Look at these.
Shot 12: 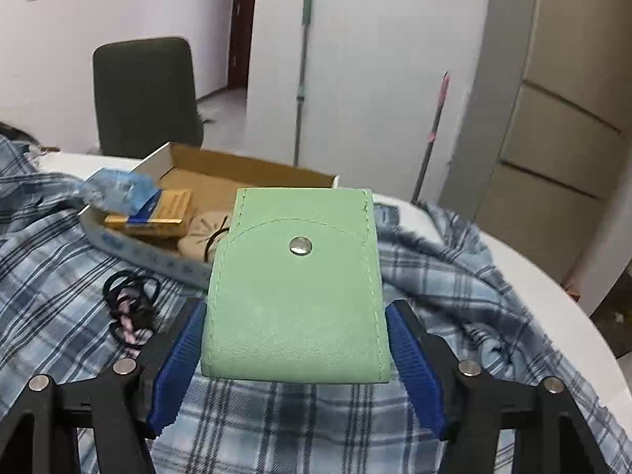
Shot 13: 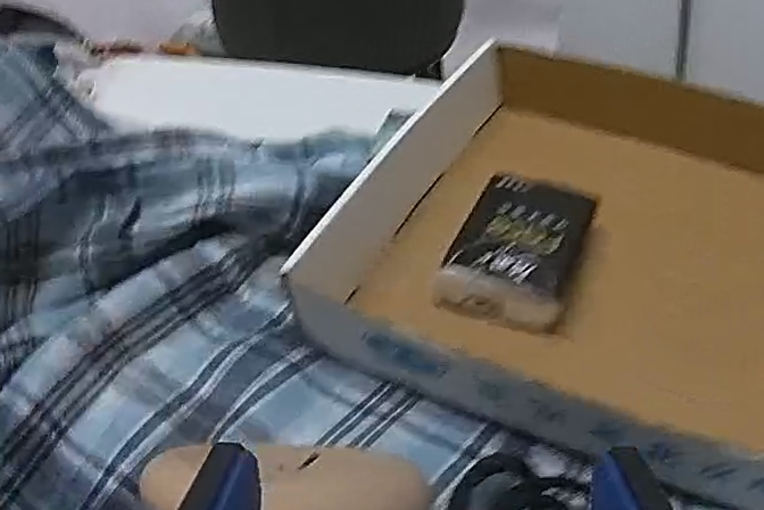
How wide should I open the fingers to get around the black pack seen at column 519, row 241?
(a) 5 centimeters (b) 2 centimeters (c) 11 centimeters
(a) 5 centimeters
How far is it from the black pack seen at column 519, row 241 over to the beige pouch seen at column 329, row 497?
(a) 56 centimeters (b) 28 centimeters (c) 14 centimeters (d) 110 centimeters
(c) 14 centimeters
